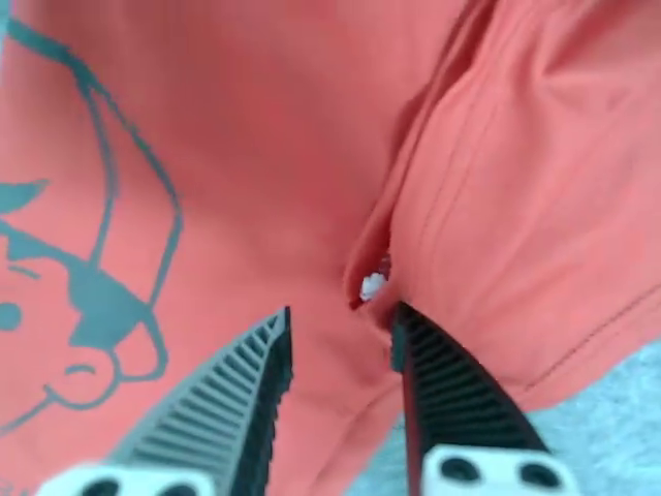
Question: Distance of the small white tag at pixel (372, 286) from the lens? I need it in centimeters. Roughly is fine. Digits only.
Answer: 14

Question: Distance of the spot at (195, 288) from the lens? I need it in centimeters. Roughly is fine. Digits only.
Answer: 14

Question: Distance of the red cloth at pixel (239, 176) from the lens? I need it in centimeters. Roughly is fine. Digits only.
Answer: 12

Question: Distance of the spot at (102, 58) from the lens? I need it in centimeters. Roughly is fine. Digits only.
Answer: 11

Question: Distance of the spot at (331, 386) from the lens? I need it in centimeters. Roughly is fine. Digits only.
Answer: 15

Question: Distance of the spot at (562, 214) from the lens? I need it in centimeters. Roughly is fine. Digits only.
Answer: 13

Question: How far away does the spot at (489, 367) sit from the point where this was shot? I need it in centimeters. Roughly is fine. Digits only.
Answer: 15

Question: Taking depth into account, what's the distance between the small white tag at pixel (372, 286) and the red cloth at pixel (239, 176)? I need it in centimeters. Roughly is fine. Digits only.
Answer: 5

